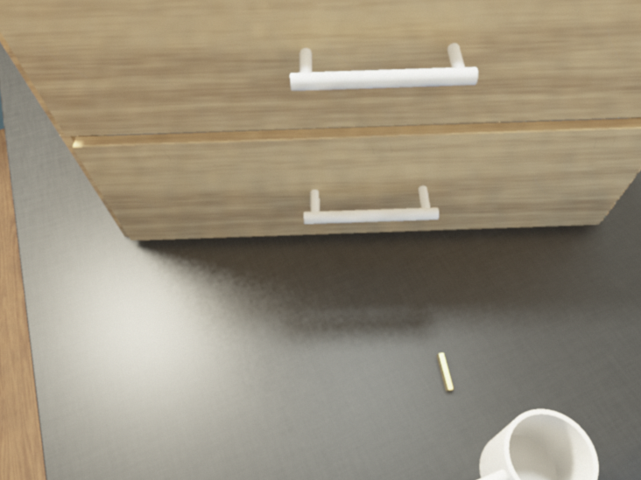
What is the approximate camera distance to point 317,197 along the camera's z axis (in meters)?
0.483

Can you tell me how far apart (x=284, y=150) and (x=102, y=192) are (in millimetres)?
182

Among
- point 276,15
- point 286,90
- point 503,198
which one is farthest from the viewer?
point 503,198

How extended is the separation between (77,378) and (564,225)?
0.514 m

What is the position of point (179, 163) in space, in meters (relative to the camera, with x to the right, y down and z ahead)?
(-0.123, -0.068, 0.453)

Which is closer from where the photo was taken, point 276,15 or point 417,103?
point 276,15

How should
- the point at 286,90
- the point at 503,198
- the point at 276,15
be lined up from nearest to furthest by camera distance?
the point at 276,15
the point at 286,90
the point at 503,198

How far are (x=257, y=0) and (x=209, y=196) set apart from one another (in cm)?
20.9

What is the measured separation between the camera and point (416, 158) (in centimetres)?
45.4

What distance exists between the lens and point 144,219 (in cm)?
52.2

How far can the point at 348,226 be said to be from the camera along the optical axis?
53.9 cm

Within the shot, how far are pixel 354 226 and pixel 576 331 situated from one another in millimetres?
241

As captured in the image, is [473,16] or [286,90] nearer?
[473,16]

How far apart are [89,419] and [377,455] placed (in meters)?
0.258

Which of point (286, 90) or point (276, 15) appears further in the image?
point (286, 90)

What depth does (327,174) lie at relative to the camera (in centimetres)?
46.9

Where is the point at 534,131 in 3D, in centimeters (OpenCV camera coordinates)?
(18.0, -9.1, 42.9)

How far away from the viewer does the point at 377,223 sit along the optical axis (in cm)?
53.6

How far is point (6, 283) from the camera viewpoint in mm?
1415

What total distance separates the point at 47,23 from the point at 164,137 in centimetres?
12.1

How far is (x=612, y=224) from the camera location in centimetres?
55.8

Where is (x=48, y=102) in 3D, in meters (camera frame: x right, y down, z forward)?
(-0.206, -0.104, 0.394)

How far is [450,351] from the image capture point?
484mm
